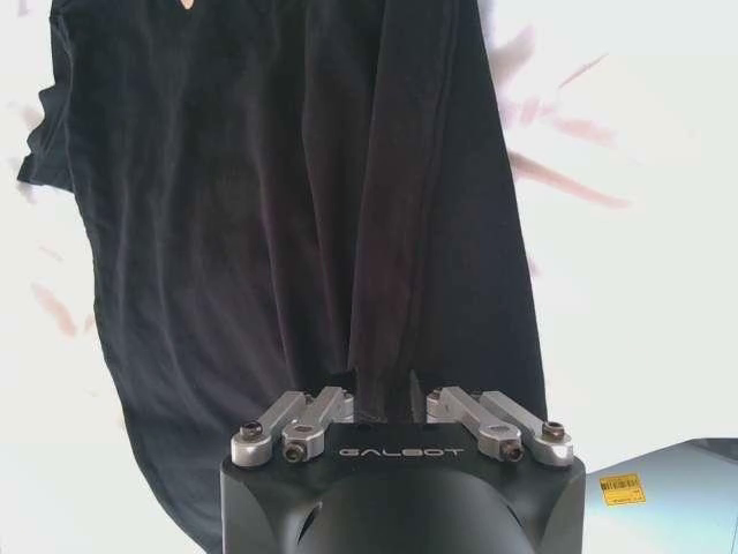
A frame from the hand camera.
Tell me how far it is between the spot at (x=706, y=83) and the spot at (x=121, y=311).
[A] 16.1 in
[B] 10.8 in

A

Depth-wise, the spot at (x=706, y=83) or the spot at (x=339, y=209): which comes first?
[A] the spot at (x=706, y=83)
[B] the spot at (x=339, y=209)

A

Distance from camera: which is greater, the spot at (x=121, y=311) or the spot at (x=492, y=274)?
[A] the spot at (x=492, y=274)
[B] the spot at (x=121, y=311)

B

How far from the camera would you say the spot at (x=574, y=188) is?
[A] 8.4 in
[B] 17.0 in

A

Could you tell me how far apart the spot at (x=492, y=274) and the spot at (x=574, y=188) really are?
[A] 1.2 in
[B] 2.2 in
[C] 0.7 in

B

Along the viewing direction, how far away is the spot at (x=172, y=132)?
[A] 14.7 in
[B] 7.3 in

A

